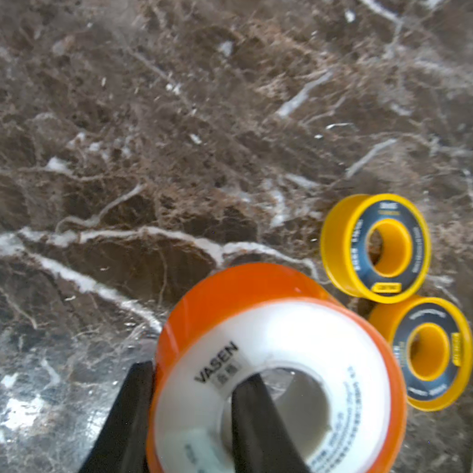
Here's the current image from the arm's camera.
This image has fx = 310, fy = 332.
(1) Determine whether the plain yellow plastic tape spool located at (388, 279) is narrower than 4 cm. (Y/N)
Solution: N
(2) The orange sealing tape spool located at (257, 319) and the plain yellow plastic tape spool located at (388, 279): which one is nearer to the camera?
Solution: orange sealing tape spool
